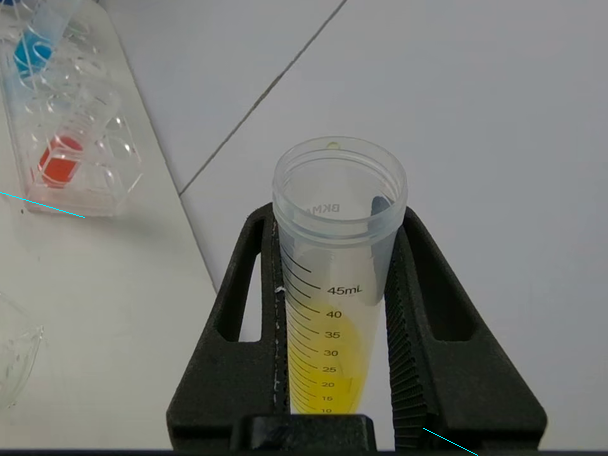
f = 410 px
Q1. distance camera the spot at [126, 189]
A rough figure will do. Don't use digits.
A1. Forty-five centimetres

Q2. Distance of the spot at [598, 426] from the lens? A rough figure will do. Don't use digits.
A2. Twenty-five centimetres

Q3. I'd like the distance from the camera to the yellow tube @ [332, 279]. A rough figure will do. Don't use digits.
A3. Eleven centimetres

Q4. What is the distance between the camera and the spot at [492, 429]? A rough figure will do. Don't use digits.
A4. Seven centimetres

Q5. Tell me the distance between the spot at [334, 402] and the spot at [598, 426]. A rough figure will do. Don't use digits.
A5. Twenty-one centimetres

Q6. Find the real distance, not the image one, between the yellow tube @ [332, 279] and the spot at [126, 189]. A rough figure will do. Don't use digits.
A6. Forty centimetres

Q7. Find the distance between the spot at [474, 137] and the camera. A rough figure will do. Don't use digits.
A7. Thirty-one centimetres

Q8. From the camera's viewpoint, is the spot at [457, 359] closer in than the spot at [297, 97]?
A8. Yes

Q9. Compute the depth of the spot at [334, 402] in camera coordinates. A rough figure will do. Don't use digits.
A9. Fourteen centimetres

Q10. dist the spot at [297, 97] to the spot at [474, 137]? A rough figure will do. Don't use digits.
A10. Eighteen centimetres

